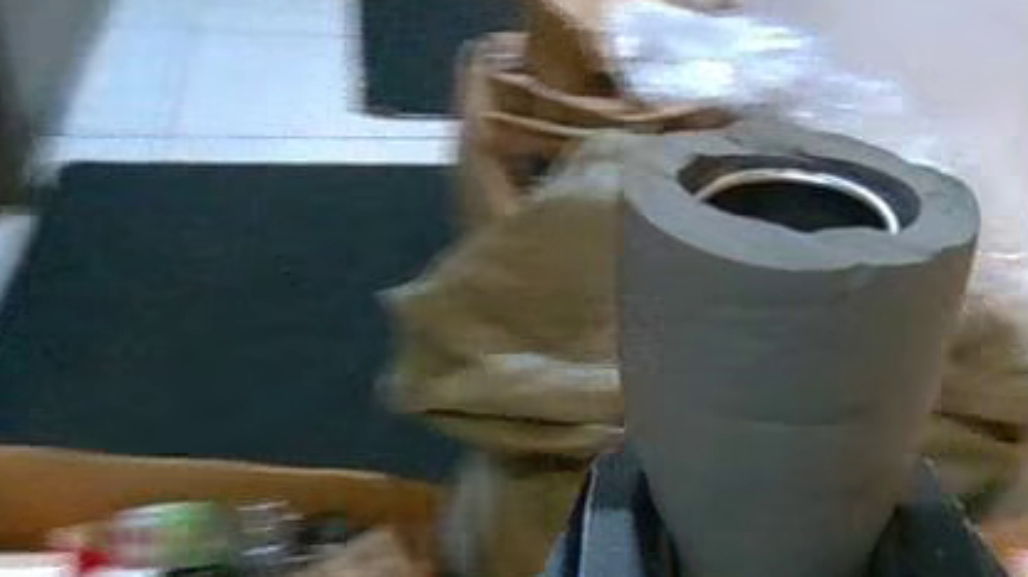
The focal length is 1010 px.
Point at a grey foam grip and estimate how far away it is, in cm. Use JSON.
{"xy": [781, 347], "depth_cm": 6.8}
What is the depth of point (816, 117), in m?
1.14
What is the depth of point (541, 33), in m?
1.31
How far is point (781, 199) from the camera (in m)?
0.09
